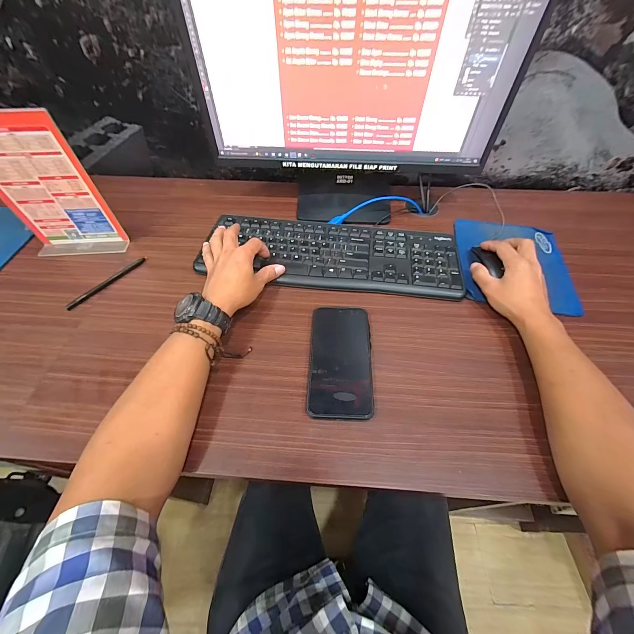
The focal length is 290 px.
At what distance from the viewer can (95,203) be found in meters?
0.477

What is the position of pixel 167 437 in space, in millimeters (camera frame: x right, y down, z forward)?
(-148, 119, 284)

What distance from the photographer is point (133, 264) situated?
496 millimetres

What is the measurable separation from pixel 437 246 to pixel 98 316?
554mm

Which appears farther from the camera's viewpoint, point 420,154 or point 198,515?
point 198,515

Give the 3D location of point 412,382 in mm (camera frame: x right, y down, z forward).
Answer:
(123, 85, 372)

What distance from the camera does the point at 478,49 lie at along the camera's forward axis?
405 mm

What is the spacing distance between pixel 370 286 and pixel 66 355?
444 millimetres

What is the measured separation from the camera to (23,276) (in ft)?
1.606

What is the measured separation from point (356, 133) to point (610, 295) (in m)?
0.515

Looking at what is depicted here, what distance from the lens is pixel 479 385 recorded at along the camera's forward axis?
1.223 ft

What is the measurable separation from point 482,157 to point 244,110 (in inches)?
16.70

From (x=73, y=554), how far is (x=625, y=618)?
39.0cm

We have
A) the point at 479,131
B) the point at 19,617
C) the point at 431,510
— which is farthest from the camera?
the point at 431,510

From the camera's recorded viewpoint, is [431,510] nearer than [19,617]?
No

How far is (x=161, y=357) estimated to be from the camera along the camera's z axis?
31.7cm

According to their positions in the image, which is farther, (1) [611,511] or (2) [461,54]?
(2) [461,54]

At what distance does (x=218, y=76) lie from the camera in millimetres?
451

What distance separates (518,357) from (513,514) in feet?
2.819

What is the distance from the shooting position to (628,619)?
0.644ft

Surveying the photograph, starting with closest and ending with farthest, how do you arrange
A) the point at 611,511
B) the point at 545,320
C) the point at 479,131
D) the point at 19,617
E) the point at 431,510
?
the point at 19,617
the point at 611,511
the point at 545,320
the point at 479,131
the point at 431,510

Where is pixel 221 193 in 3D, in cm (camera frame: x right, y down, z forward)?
(-20.7, -26.8, 62.5)

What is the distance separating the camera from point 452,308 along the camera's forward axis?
1.443 ft
